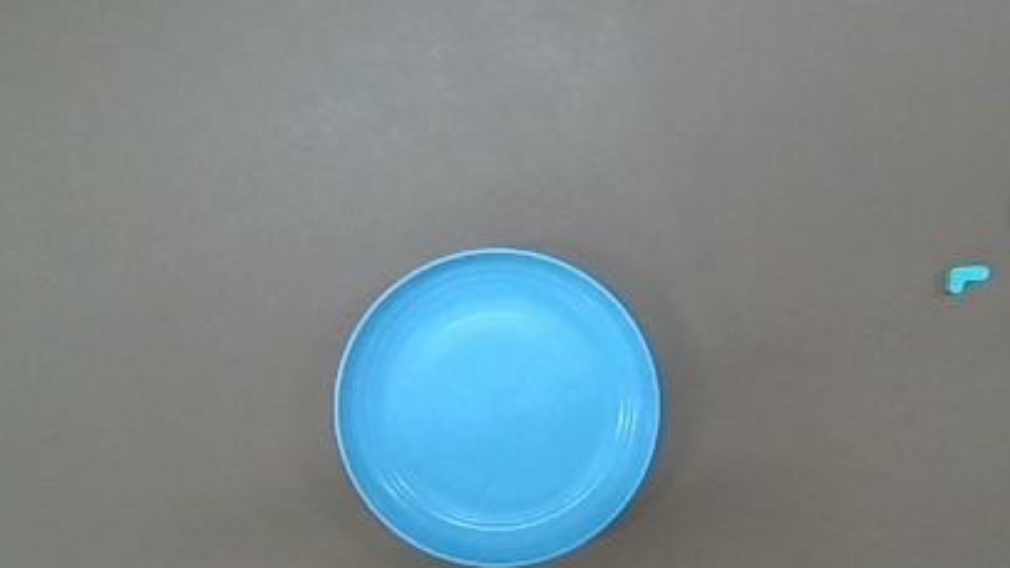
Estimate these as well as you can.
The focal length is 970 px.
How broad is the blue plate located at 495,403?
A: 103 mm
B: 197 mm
B
